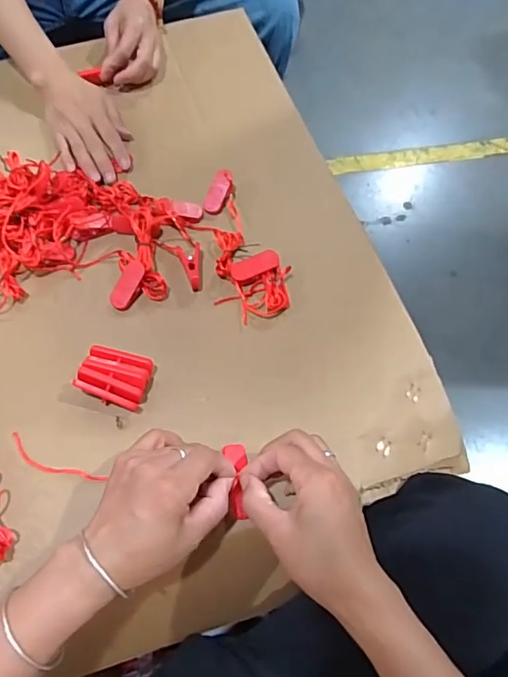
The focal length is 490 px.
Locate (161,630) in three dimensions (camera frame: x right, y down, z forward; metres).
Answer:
(-0.083, 0.256, 0.413)

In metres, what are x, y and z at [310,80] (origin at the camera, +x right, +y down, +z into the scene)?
(0.130, -0.629, 1.238)

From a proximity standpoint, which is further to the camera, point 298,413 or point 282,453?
point 298,413

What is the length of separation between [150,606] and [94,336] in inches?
9.66

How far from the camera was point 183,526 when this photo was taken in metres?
0.320

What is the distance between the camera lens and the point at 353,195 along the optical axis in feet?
3.652

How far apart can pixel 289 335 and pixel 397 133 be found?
34.86 inches

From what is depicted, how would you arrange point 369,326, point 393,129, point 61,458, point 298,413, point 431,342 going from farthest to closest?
1. point 393,129
2. point 431,342
3. point 369,326
4. point 298,413
5. point 61,458

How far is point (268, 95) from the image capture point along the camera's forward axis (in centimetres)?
62.4

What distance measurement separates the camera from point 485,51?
1.373 metres

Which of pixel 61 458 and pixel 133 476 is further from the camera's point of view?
pixel 61 458

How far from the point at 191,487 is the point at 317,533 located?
87mm

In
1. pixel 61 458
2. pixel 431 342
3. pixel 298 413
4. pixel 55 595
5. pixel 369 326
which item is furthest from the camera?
pixel 431 342

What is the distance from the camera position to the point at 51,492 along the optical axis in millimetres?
389

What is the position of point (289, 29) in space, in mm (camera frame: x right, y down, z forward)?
(47, -453, 741)

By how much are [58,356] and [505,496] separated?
40.3 cm

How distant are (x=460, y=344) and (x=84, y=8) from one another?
2.817 ft

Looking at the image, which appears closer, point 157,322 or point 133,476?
point 133,476

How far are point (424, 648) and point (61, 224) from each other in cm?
46.4

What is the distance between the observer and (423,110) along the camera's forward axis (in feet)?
4.017

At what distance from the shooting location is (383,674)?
1.016 ft

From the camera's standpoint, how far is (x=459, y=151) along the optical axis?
1.148 m

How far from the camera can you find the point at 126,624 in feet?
1.311
